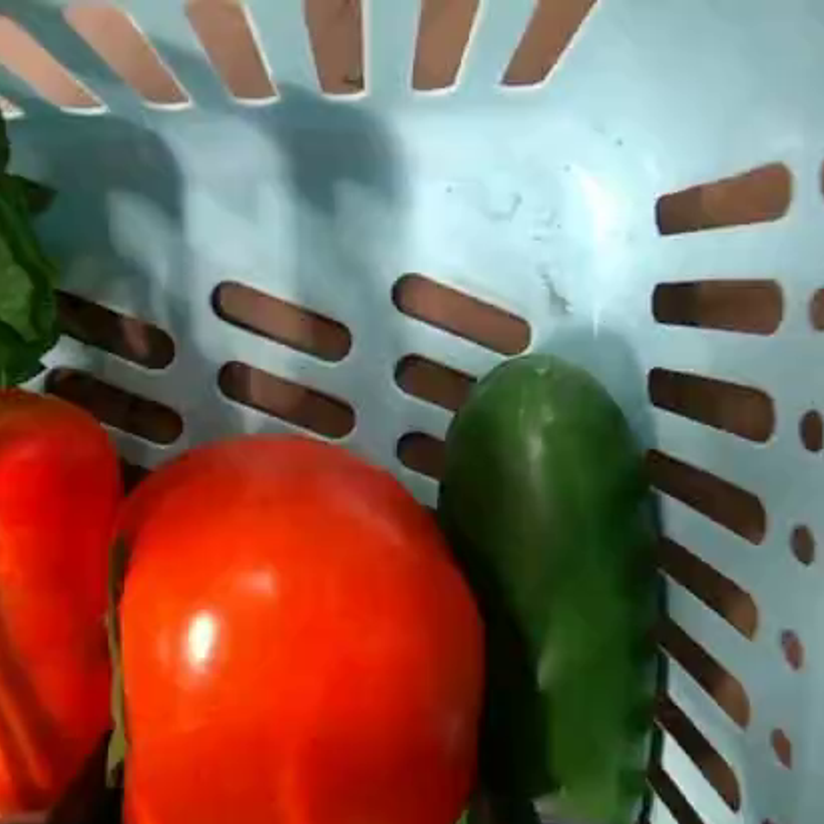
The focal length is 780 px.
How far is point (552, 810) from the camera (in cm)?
14.7
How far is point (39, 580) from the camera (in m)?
0.155
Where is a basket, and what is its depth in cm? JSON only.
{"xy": [712, 201], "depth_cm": 12.1}
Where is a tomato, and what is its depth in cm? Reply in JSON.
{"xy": [301, 630], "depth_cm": 11.8}
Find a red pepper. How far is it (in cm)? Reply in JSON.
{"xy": [13, 472], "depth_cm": 15.1}
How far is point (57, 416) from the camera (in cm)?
16.0
